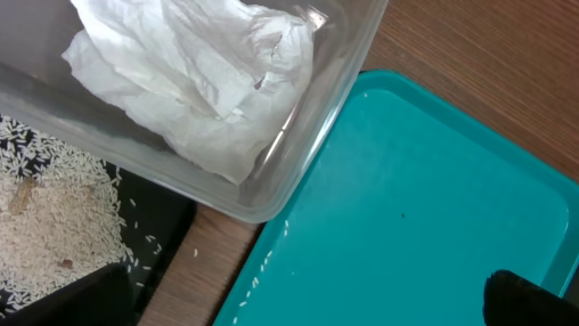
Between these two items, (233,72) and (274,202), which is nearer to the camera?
(274,202)

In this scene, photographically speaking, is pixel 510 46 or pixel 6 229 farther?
pixel 510 46

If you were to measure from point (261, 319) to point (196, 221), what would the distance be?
0.346 feet

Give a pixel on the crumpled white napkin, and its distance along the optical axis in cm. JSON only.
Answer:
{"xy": [189, 56], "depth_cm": 25.2}

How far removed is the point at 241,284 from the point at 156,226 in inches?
3.43

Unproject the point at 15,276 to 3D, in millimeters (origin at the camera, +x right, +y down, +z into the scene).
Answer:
(-214, 88, 301)

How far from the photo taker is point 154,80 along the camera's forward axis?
282 mm

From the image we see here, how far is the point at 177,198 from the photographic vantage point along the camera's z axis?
0.32 meters

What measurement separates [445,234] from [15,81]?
386 millimetres

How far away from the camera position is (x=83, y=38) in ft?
0.92

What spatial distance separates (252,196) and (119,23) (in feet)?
0.52

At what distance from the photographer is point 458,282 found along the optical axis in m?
0.36

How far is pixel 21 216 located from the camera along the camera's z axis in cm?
29.8

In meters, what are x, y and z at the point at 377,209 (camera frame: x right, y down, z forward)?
(0.082, 0.043, 0.341)

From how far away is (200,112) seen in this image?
0.29 meters

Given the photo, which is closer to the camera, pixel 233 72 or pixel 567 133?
pixel 233 72

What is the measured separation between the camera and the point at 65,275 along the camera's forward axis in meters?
0.31

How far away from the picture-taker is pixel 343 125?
33.3cm
